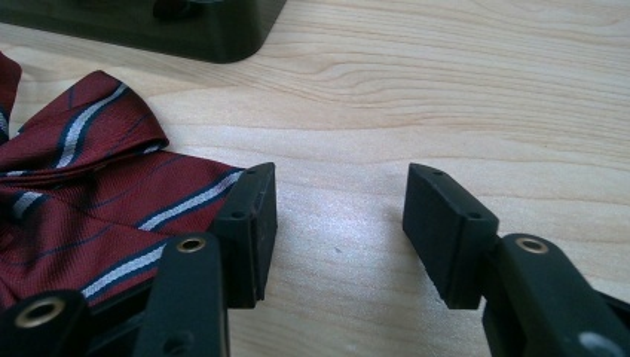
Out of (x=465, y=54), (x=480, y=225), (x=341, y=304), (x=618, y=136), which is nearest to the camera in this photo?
(x=480, y=225)

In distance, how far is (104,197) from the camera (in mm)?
110

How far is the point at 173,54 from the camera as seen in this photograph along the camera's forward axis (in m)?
0.150

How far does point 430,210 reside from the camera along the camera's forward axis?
0.081 m

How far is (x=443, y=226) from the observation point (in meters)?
0.074

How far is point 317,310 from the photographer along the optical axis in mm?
97

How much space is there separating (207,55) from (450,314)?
0.140 meters

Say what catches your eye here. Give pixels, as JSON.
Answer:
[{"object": "maroon striped fabric bow tie", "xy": [89, 186]}]

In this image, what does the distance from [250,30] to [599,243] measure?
15.4cm

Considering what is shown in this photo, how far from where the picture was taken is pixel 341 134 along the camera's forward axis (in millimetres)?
129

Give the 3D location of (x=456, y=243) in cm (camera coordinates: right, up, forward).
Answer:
(3.1, -1.4, 6.9)

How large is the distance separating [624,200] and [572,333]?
0.337ft

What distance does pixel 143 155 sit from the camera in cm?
11.4

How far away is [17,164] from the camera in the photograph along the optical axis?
10.4 centimetres

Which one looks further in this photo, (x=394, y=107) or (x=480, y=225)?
(x=394, y=107)

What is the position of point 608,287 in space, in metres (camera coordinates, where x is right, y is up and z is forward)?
(0.091, -0.034, 0.100)

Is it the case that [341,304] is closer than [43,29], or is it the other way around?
[341,304]

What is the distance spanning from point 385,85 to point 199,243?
0.108 metres
